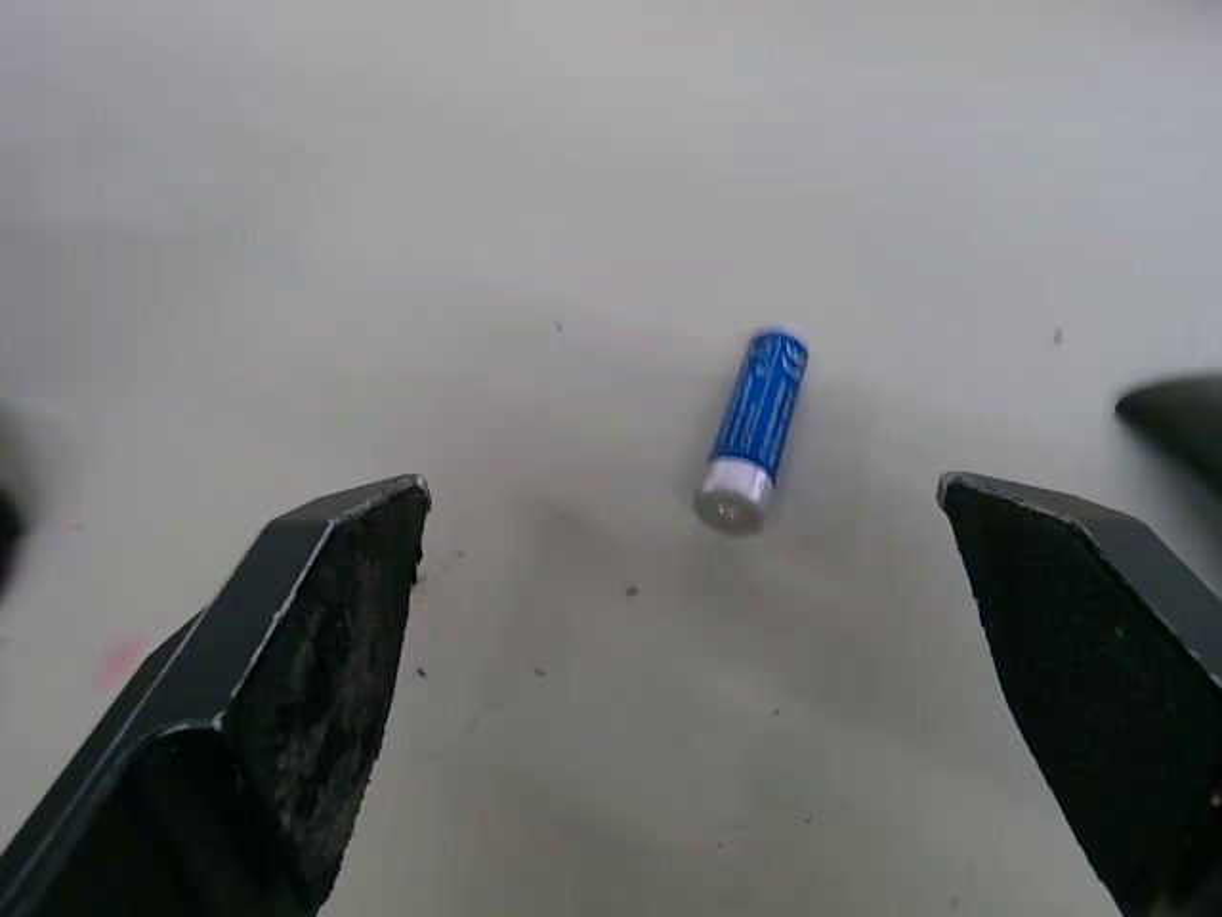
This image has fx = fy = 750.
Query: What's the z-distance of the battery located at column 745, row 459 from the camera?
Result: 5.8 in
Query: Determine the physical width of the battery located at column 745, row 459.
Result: 0.5 in
